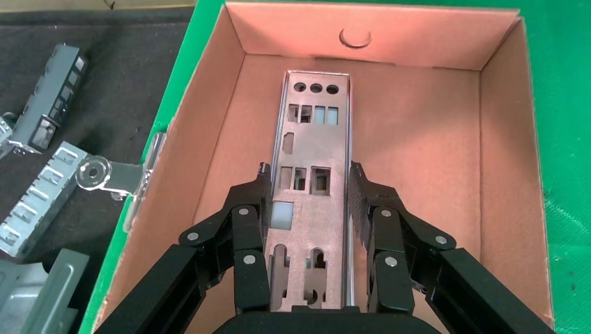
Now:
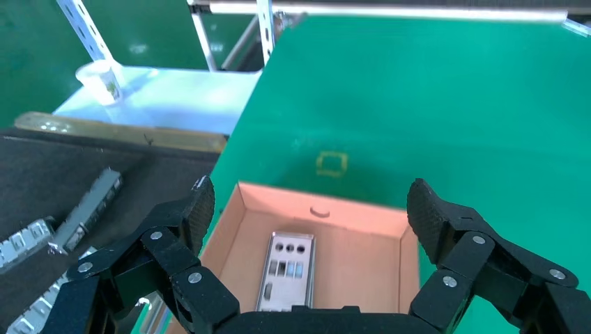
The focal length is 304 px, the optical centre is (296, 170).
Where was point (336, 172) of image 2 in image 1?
out of view
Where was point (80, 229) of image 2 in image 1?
[46, 123]
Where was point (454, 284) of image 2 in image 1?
on the gripper
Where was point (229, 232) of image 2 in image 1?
[222, 85]
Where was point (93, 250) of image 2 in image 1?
[67, 144]
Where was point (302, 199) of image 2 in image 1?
[327, 15]
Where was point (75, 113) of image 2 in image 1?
out of view
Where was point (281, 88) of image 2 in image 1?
out of view
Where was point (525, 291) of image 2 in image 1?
on the gripper
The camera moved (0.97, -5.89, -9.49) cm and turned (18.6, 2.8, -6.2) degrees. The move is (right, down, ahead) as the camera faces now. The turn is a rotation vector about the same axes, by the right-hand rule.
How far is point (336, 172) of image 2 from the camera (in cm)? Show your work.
Same point in image 1: out of view, so can't triangulate
Estimated depth ≈ 38.6 cm
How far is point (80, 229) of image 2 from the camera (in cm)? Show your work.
Same point in image 1: (46, 123)
Lens distortion: small
Without the rotation = (46, 123) rotated by (-18.6, -2.8, 6.2) degrees = (25, 194)
Parallax in x = 25 − 80 = -55 px
Pixels from centre = 25 − 296 = -271 px
Depth = (focal length × move right − pixels from centre × move ahead) ÷ parallax = (304 × 0.97 − (-271) × (-9.49)) ÷ (-55) = (294.88 − 2571.79) ÷ (-55) = -2276.91 ÷ (-55) = 41.4 cm
